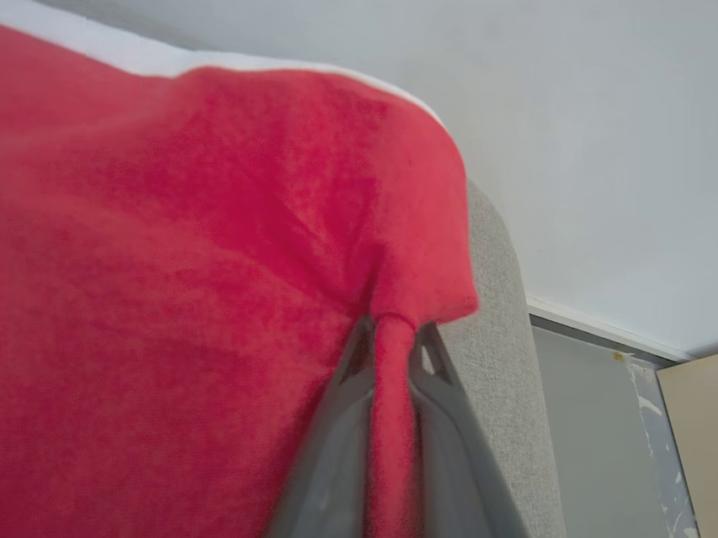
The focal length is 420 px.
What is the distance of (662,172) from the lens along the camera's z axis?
37.0 centimetres

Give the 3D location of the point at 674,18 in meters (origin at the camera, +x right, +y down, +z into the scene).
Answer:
(0.221, -0.178, 0.272)

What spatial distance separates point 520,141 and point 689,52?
0.449ft

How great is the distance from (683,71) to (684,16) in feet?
0.14

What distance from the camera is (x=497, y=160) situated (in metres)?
0.38

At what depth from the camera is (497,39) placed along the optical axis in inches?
11.91

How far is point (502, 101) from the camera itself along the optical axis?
1.110 feet

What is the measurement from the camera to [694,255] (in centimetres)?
45.1

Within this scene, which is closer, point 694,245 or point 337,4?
point 337,4

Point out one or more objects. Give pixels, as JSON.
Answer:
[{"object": "folded red shorts", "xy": [123, 271]}]

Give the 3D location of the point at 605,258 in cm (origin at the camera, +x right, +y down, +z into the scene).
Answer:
(30.8, -1.5, 48.1)

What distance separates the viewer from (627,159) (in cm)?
36.4

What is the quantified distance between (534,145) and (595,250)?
0.19 metres

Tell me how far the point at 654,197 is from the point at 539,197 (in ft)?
0.39

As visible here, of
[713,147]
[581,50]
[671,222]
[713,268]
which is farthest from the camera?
[713,268]

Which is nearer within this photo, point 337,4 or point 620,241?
point 337,4

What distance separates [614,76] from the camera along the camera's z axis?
1.015ft

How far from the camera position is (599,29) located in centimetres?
28.6
